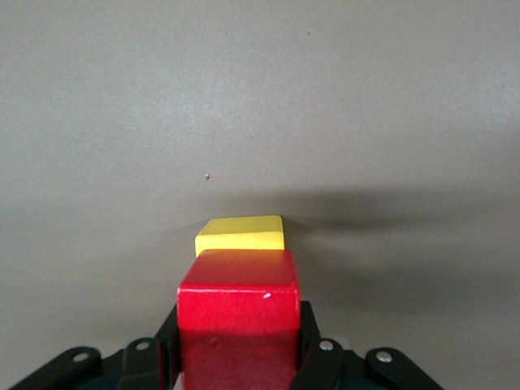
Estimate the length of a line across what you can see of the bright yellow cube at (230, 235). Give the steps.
Physical span: about 4.9 cm
Endpoints: (195, 238), (283, 231)
Apparent span = sqrt((283 - 195)^2 + (238 - 231)^2) = 88 px
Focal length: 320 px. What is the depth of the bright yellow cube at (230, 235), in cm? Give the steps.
Depth = focal length * physical span / apparent span = 320 * 4.9 / 88 = 17.8 cm
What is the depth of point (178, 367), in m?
0.13
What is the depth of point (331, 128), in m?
0.21
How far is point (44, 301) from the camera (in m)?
0.23
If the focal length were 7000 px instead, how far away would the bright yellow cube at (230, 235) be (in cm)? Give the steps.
Depth = focal length * physical span / apparent span = 7000 * 4.9 / 88 = 389.8 cm
